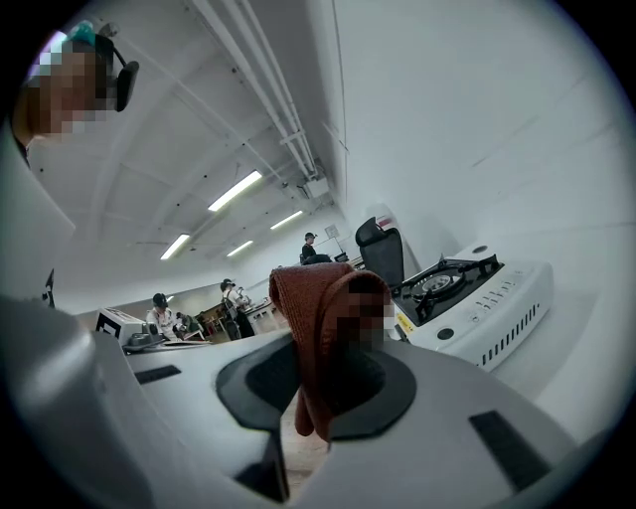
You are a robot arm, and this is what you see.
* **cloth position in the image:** <316, 327>
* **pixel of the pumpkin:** No pumpkin in view
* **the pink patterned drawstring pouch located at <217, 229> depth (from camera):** Not in the image
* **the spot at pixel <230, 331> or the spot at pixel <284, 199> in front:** The spot at pixel <230, 331>
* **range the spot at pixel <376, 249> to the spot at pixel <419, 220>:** 0.41 metres
